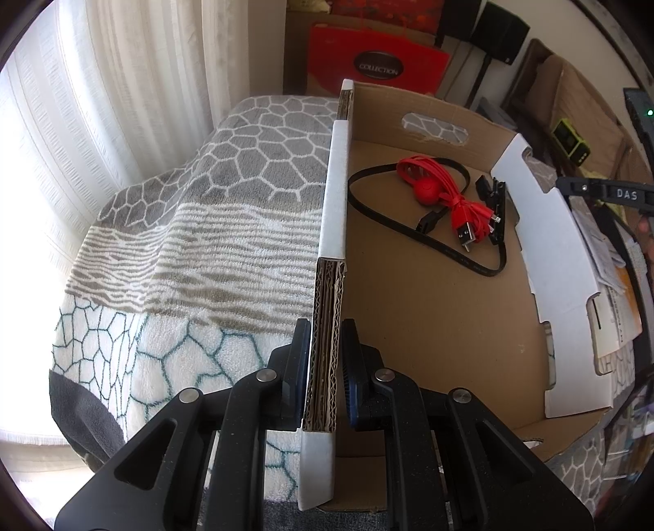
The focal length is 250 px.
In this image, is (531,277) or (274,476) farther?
(531,277)

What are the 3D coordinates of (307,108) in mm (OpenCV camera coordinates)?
(-20, -172, 242)

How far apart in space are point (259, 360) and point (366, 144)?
198 mm

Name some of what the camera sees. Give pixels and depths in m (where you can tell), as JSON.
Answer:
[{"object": "cardboard box", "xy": [429, 319], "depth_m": 0.137}, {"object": "black cable", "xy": [409, 229]}]

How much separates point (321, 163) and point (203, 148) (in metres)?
0.183

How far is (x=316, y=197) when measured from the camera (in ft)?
0.588

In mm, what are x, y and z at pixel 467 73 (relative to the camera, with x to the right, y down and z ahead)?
(577, -772, 684)

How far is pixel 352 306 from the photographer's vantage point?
5.41 inches

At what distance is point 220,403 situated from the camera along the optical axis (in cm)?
6.7

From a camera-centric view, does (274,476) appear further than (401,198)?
No

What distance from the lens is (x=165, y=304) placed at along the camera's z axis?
132 mm

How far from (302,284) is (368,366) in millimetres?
74

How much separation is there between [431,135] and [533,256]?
5.65 inches

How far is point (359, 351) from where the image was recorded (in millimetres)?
88

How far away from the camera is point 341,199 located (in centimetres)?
9.6

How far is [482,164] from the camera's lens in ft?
0.699

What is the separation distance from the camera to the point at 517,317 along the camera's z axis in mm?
142
